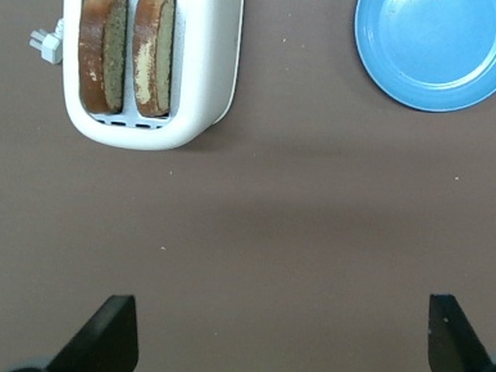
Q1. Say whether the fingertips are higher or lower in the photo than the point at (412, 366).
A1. higher

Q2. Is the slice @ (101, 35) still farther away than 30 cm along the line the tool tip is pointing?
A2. no

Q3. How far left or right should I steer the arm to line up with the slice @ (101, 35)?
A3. 15.4 cm to the left

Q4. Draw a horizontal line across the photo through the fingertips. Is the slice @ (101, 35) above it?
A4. yes

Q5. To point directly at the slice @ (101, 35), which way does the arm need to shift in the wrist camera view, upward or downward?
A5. up

